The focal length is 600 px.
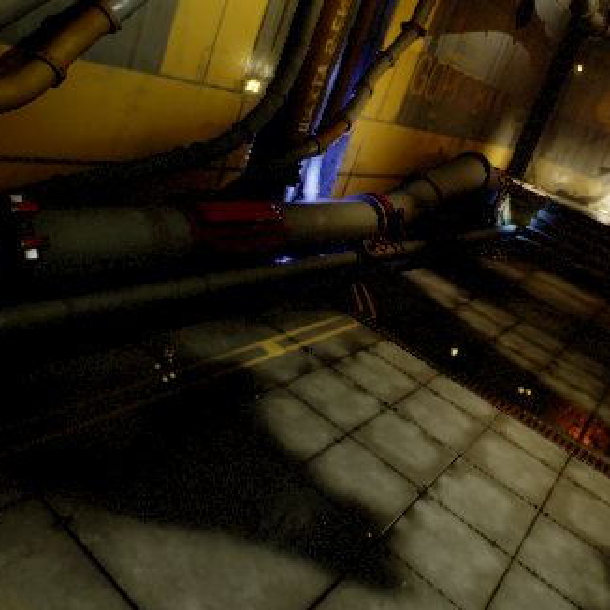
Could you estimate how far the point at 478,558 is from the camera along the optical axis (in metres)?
4.39

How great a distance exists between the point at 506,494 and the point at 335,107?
6.39 meters

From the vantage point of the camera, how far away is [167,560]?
3.62 m

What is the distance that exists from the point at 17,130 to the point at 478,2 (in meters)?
9.30

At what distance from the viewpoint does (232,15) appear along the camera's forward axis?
6671 mm

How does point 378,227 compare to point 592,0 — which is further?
point 592,0

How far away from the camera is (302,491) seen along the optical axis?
4428mm

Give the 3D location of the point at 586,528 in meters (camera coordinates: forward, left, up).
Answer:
(5.08, -2.32, -1.77)

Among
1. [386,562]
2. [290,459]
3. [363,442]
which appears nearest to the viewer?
[386,562]

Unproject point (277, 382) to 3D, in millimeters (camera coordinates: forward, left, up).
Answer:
(5534, 217, -639)

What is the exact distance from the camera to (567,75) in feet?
53.0

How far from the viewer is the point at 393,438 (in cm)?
534

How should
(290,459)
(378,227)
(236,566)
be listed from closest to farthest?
(236,566) → (290,459) → (378,227)

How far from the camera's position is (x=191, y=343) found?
18.5ft

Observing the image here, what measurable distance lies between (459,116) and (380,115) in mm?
3536

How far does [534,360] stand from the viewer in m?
7.99

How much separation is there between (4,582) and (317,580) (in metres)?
1.64

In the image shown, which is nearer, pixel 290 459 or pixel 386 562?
pixel 386 562

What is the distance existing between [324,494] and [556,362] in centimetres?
502

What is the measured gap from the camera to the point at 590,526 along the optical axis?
5.12m

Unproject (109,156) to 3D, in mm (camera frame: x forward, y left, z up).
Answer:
(6483, 2102, 1655)

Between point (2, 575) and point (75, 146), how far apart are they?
4.17 metres

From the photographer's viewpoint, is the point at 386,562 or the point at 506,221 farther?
the point at 506,221
